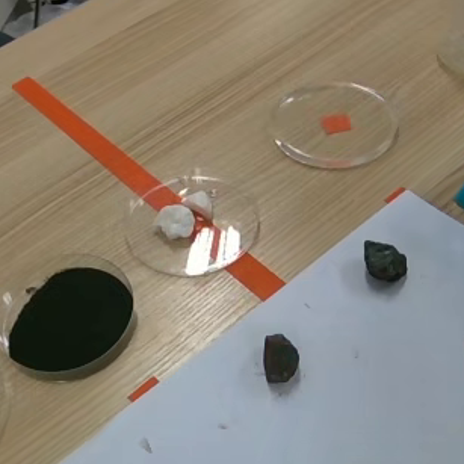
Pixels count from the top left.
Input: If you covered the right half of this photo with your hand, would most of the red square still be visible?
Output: no
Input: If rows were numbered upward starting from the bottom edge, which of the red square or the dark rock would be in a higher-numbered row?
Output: the red square
